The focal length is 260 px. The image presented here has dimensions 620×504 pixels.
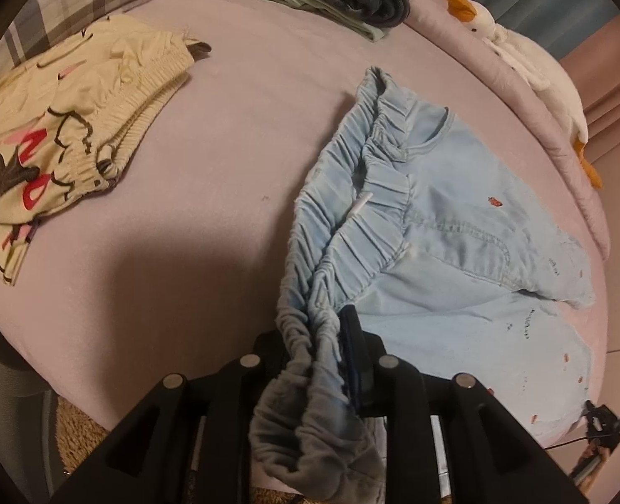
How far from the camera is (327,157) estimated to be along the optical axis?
130 mm

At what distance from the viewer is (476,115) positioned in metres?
0.281

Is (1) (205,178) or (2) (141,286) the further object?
(1) (205,178)

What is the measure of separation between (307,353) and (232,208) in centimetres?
8.1

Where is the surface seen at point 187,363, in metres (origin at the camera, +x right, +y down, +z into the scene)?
(-0.056, 0.050, 0.099)

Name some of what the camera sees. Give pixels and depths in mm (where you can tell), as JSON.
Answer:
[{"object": "pink bed", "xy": [192, 226], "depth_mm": 117}, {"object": "white goose plush", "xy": [538, 73]}, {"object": "cream printed garment", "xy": [68, 142]}]

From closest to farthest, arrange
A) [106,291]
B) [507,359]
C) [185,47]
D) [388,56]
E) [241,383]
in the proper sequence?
[241,383]
[106,291]
[185,47]
[507,359]
[388,56]

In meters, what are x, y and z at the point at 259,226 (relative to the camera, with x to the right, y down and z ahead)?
(-0.025, -0.013, 0.128)

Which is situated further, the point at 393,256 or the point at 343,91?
the point at 343,91

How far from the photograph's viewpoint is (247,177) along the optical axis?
134 mm

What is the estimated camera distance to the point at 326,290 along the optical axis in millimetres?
108

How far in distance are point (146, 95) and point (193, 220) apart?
0.297ft

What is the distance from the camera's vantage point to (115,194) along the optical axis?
10.6 centimetres

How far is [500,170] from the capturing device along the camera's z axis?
0.699ft

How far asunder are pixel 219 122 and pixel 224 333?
0.402 feet

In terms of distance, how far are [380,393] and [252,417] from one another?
4.0 centimetres

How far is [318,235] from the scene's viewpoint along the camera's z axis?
118 mm

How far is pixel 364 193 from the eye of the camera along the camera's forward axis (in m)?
0.135
